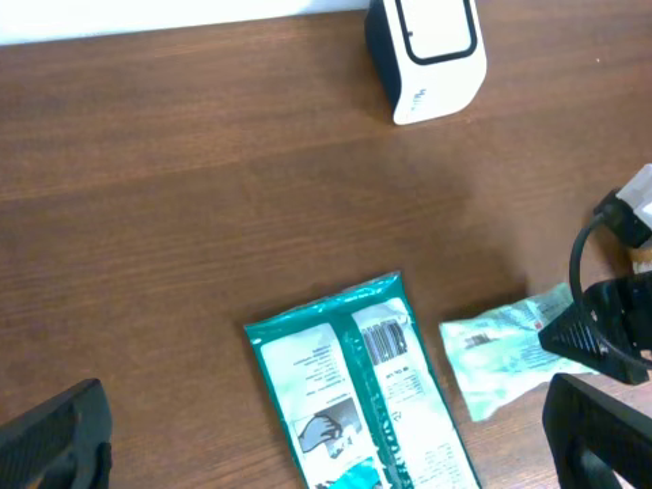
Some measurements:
Prompt: Jaw opening for the barcode near (385,334) in millimetres?
Response: 35 millimetres.

Prompt: The barcode near (385,334) — depth in millimetres?
Response: 369 millimetres.

